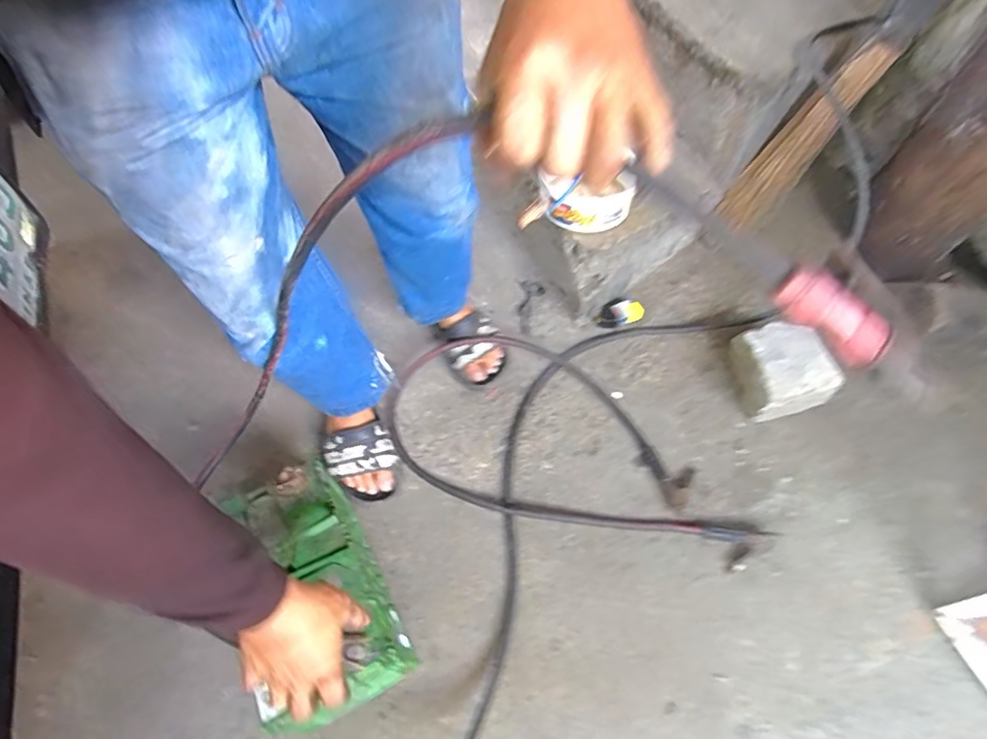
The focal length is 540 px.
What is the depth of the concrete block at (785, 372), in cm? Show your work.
Endpoints: (738, 401), (840, 367)
Physical size ≈ 19.9 cm
Size in pixels = √((840 − 738)² + (401 − 367)²) = 108 px
Distance from the camera = focal length × physical size / size in pixels = 540 × 19.9 / 108 = 99.5 cm
